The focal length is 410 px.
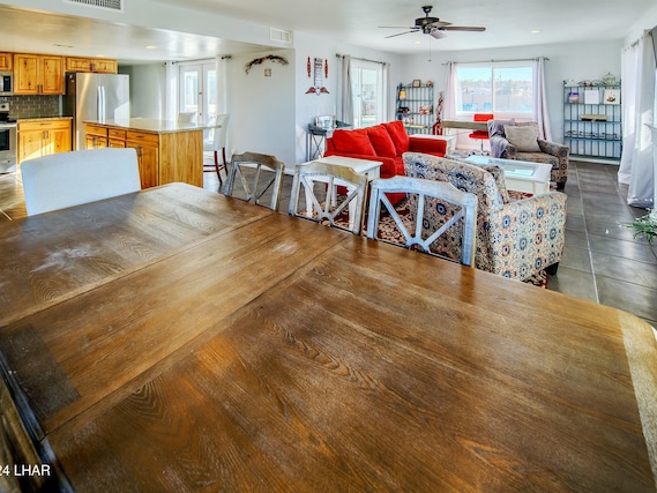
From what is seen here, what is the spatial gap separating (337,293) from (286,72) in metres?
6.15

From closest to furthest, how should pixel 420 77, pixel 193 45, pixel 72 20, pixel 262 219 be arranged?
pixel 262 219, pixel 72 20, pixel 193 45, pixel 420 77

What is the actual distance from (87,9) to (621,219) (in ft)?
19.0

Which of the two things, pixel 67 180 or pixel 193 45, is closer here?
pixel 67 180

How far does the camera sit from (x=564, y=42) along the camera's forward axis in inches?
300

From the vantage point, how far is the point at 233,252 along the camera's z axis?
142 centimetres

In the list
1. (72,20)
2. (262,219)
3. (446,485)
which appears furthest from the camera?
(72,20)

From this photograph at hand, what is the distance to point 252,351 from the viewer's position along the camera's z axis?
882mm

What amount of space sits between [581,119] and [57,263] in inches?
357

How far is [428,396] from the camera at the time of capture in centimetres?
74

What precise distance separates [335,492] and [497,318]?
61 cm

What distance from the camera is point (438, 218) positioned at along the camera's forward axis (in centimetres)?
278

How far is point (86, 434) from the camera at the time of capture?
2.21ft

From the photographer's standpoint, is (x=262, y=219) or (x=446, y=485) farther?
(x=262, y=219)

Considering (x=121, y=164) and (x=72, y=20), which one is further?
(x=72, y=20)

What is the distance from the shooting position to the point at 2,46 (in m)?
6.23

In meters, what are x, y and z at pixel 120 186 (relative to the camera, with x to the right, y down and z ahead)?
(-1.10, -0.32, 2.17)

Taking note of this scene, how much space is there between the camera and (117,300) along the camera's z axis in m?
1.10

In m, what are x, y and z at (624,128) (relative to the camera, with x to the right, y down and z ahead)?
(4.41, -1.76, 5.98)

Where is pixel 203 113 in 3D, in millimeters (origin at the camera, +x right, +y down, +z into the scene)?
(-2588, -2761, 8519)

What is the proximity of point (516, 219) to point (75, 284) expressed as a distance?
2.32 m

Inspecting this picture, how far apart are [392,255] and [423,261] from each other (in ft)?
0.36

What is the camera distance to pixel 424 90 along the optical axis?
9531 millimetres
